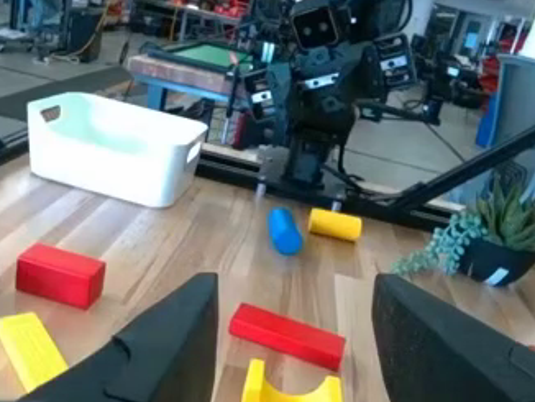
Which sideways nudge to the red block located at (x=261, y=327) is the risky one with the yellow bar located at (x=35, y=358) nearby, right or left from the camera's view?
=> left
A lid slides in horizontally and hides the red block located at (x=261, y=327) only after hiding the yellow bar. From which side of the image does it enter: right or left?
=> left
